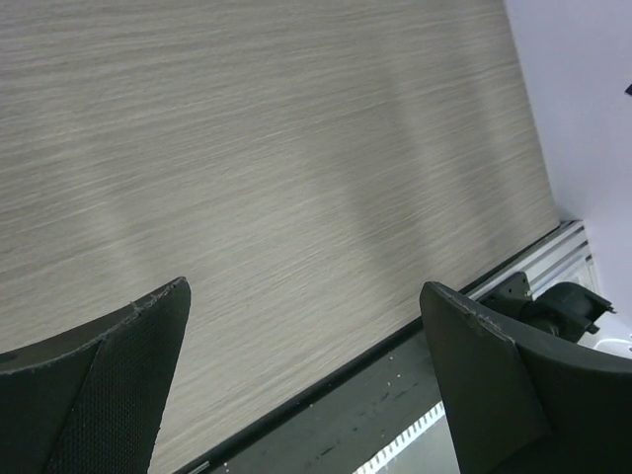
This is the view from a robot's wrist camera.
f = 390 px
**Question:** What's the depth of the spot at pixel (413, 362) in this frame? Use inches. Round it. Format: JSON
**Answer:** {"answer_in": 20}

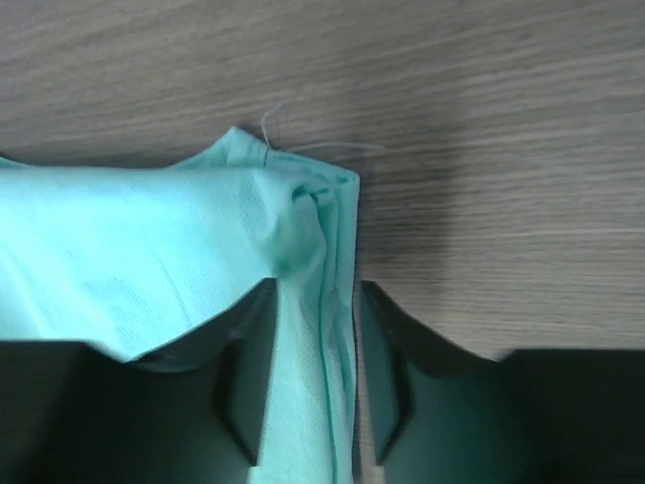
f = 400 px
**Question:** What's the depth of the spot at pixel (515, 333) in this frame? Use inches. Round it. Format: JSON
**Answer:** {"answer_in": 6}

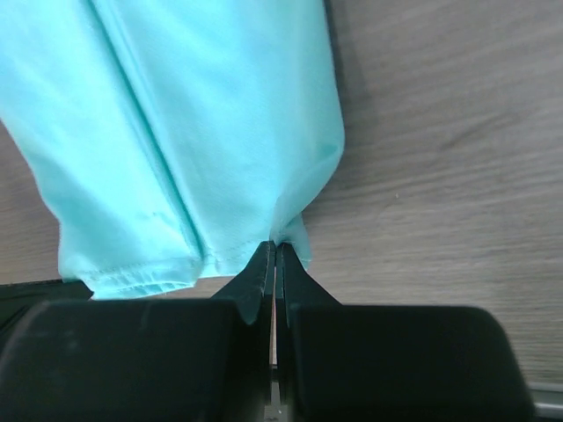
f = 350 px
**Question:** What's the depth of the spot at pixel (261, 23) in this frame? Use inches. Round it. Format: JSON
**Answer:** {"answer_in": 6}

